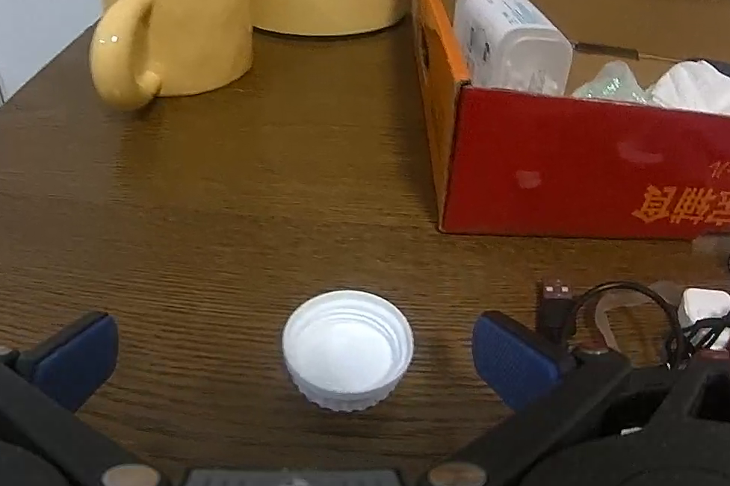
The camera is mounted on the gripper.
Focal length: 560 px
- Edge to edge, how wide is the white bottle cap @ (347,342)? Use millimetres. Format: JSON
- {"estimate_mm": 41}
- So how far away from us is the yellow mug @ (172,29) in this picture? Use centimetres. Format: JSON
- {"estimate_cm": 31.4}
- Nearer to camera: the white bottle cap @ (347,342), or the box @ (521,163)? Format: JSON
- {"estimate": "white bottle cap"}
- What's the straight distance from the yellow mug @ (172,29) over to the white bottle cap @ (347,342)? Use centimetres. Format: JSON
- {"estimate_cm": 21.8}
